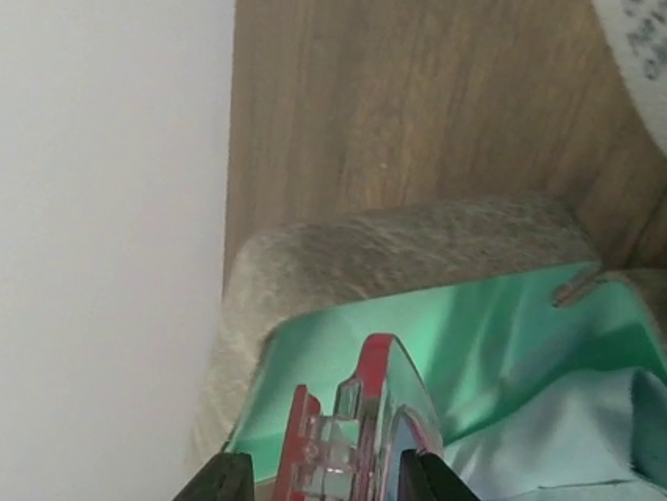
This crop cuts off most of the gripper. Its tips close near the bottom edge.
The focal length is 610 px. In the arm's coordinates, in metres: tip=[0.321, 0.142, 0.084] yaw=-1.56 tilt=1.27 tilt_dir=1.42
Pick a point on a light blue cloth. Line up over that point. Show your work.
Light blue cloth: at (592, 475)
Spot straight below the gripper: (378, 482)
Error right in the picture ≈ -0.013 m (measured parallel to the ground, though from here the point appears right of the landing spot)
Error up in the picture ≈ -0.020 m
Picture right, in the arm's axes = (cos(yaw), sin(yaw)) = (cos(-1.56), sin(-1.56)) = (0.011, -1.000)
Picture up, in the arm's axes = (-sin(yaw), cos(yaw)) = (1.000, 0.011)
Move = error right × picture right + error up × picture up = -0.013 × (0.011, -1.000) + (-0.020) × (1.000, 0.011) = (-0.020, 0.013) m
Goal = tip + move = (0.321, 0.142) + (-0.020, 0.013) = (0.301, 0.155) m
Distance to move = √((-0.020)² + 0.013²) = 0.024 m
Lined up to begin with (within 0.02 m)? 0.024 ≥ 0.02, so no
